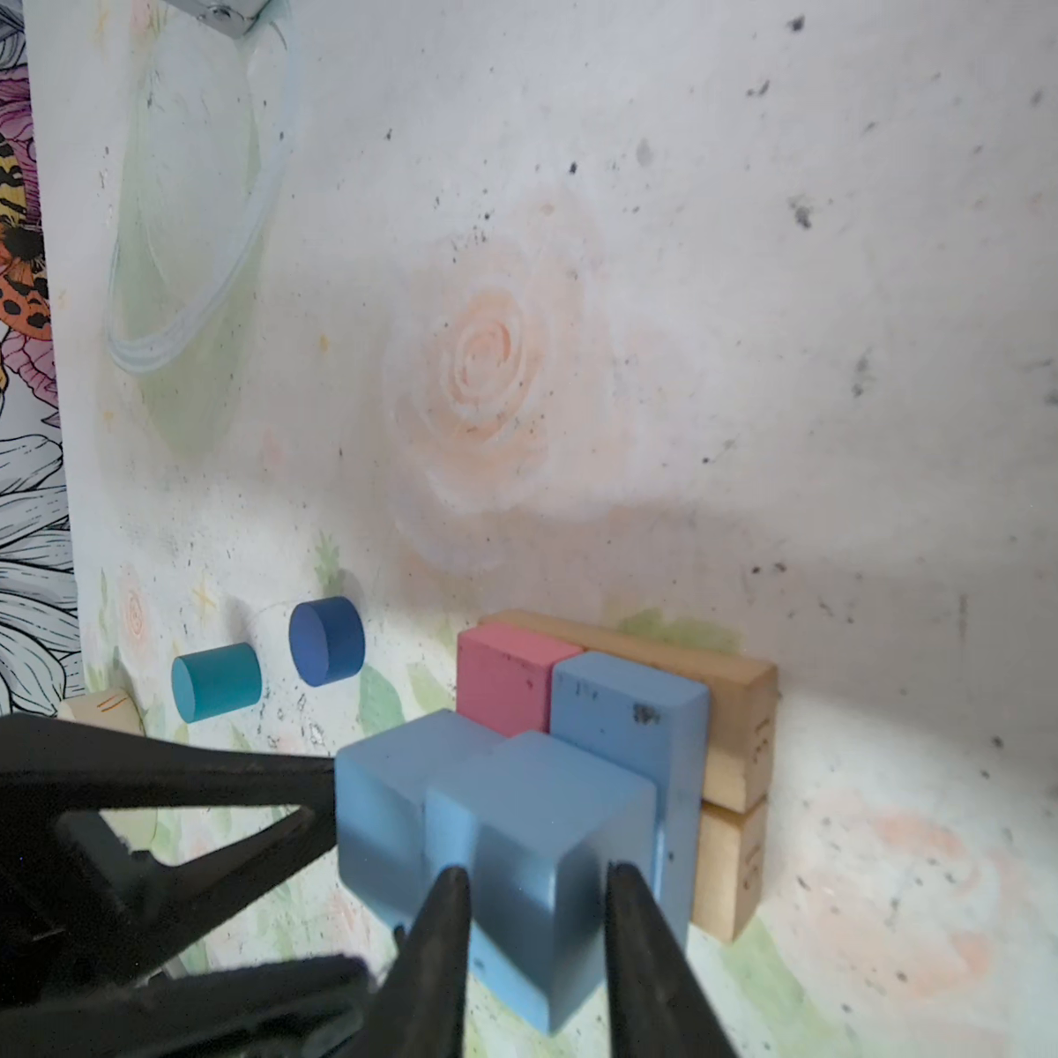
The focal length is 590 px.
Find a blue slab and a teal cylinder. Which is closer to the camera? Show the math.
Blue slab: pixel (537, 813), depth: about 9.7 cm
Teal cylinder: pixel (213, 677), depth: about 27.4 cm
Compare the depths: 9.7 < 27.4
Closer: blue slab
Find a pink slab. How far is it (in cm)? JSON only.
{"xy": [508, 659], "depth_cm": 13.1}
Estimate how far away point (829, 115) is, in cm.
10.5
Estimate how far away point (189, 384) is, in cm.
31.2
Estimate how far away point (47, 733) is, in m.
0.126
